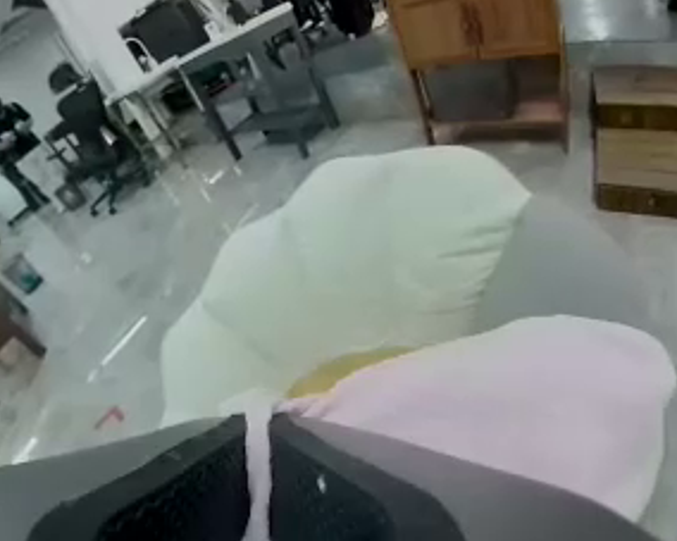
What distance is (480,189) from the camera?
577 millimetres

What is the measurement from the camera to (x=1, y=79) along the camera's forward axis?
3282 millimetres

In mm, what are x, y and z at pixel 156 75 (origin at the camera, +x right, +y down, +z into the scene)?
(-1297, -1452, 2200)

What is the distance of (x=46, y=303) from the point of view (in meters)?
1.837

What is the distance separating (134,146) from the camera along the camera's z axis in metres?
2.669

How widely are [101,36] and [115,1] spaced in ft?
2.147

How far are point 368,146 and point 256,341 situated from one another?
136.2cm

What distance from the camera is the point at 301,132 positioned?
1.940 metres

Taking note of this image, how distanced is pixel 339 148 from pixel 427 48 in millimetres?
781

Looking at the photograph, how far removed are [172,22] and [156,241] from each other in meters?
2.097

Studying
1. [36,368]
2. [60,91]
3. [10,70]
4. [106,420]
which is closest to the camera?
[106,420]

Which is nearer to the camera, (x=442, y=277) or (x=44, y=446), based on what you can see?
(x=442, y=277)

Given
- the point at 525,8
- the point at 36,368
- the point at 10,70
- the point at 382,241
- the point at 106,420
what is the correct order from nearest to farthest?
the point at 382,241 < the point at 525,8 < the point at 106,420 < the point at 36,368 < the point at 10,70

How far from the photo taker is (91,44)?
2.424m

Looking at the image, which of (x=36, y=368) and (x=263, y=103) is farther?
(x=263, y=103)

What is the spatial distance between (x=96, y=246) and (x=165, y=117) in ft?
4.067

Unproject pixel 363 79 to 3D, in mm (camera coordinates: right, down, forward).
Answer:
(164, -1016, 1812)

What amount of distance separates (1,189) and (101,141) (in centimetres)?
317.9

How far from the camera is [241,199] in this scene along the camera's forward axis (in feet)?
6.127

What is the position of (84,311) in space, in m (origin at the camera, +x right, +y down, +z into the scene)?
(-1.325, 0.238, 1.606)

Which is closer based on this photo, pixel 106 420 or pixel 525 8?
pixel 525 8

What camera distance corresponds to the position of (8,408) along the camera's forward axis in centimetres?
122.2

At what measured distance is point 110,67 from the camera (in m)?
2.573
